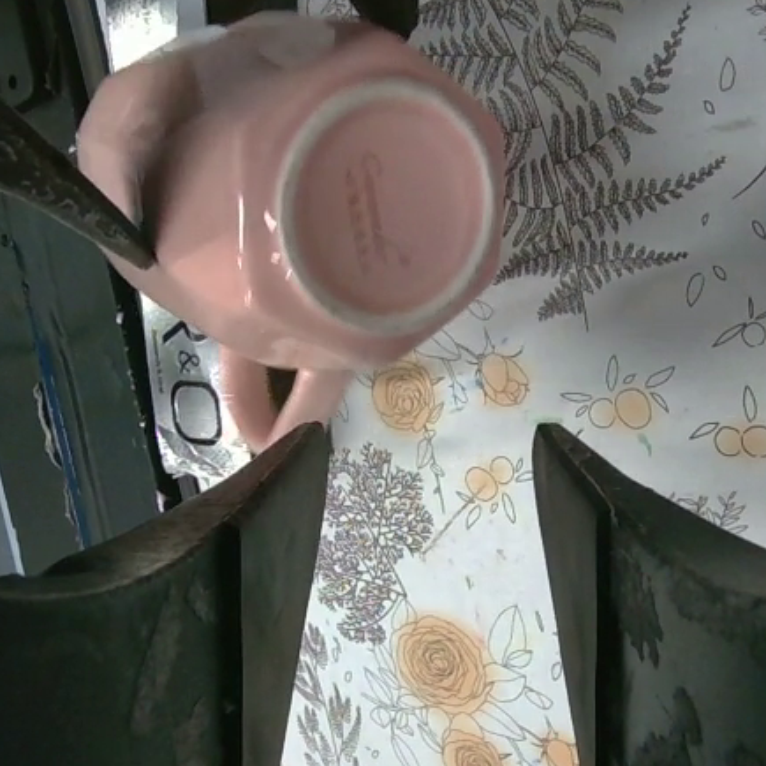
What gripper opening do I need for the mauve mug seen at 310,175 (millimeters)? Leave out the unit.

77

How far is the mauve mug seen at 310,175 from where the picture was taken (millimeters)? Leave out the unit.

120

